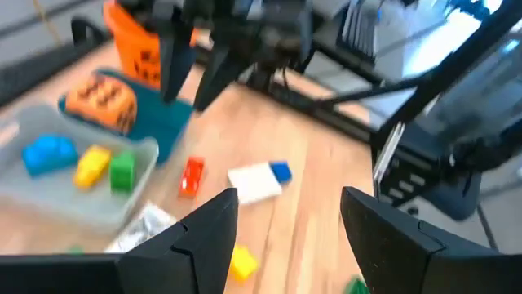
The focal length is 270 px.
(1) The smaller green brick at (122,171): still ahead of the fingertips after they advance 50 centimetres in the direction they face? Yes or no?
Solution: no
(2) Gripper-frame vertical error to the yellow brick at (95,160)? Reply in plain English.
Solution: The gripper's vertical error to the yellow brick at (95,160), expressed in its own frame, is 9.6 centimetres down.
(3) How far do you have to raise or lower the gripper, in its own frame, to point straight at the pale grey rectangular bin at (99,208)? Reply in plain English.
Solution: The gripper's vertical error to the pale grey rectangular bin at (99,208), expressed in its own frame, is 16.0 centimetres down.
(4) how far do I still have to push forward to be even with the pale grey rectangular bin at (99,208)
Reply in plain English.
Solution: Counting only the direction the gripper points, the pale grey rectangular bin is ahead of the jaw tips by 24.0 centimetres.
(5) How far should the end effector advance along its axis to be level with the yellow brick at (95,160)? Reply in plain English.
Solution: The approach-axis offset between the TCP and the yellow brick at (95,160) is 27.3 centimetres.
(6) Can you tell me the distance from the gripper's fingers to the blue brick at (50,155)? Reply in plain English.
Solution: The distance from the fingertips to the blue brick at (50,155) is 40.8 centimetres.
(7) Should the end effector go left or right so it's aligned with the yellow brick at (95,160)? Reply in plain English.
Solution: Relative to the gripper, the yellow brick at (95,160) is on the left.
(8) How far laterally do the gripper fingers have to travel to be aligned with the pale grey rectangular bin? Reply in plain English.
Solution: Seen from the wrist camera, the pale grey rectangular bin is offset from the fingertips by 25.5 centimetres left.
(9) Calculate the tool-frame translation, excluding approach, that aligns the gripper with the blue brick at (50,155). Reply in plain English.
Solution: The sideways and vertical offset from the gripper's axis to the blue brick at (50,155) is 31.4 centimetres left and 7.9 centimetres down.
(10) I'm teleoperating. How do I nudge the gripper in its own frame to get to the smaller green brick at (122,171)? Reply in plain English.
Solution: The TCP reaches the smaller green brick at (122,171) after a tool-frame translation of 21.3 centimetres left, 10.2 centimetres down and 24.8 centimetres forward.
